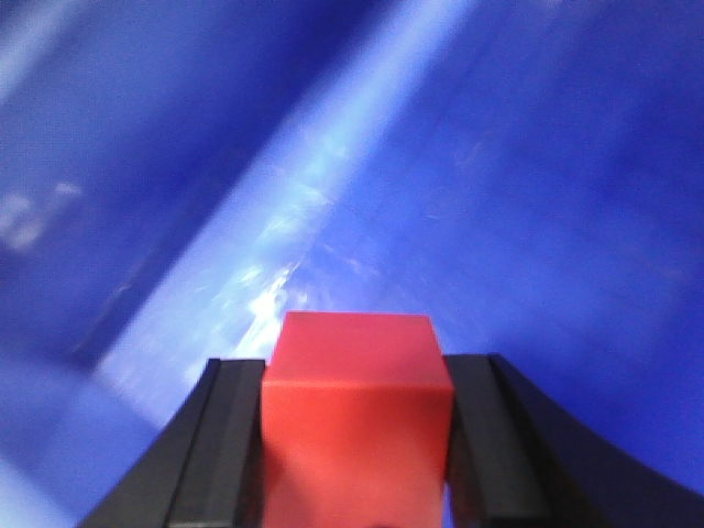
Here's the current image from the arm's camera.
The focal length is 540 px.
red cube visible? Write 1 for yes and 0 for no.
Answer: 1
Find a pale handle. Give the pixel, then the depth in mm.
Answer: I can't see the pale handle here.
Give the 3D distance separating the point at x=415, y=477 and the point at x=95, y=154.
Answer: roughly 267 mm
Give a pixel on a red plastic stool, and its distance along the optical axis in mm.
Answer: I don't see any red plastic stool in this image.
